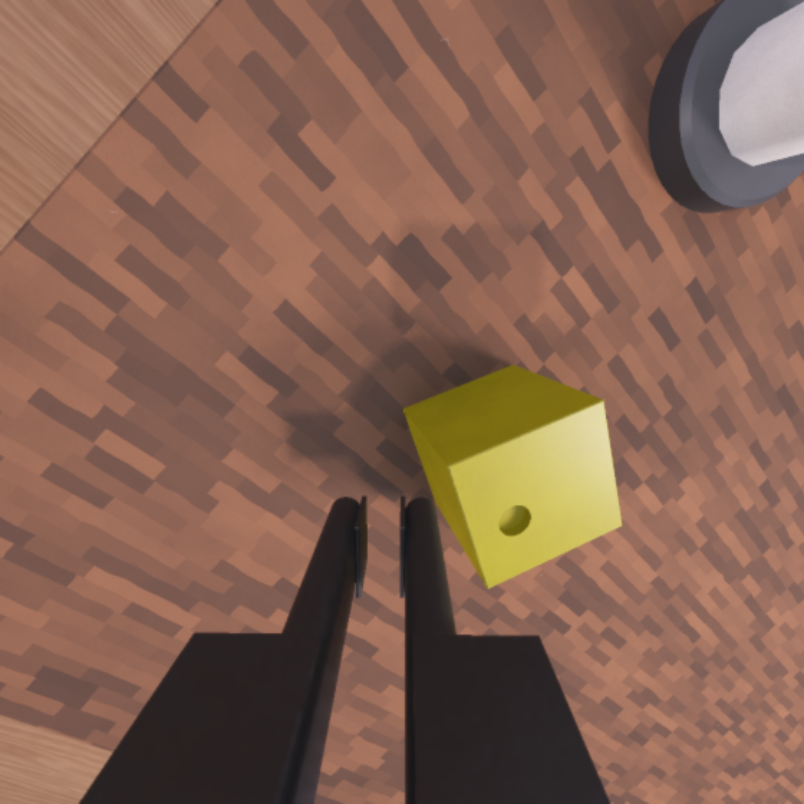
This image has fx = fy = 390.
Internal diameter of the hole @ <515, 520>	0.014 metres
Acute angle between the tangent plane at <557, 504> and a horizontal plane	0°
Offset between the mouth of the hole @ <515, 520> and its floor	0.005 metres
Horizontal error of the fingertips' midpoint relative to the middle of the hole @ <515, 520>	0.062 metres
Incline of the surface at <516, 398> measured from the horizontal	90°
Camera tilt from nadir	21°
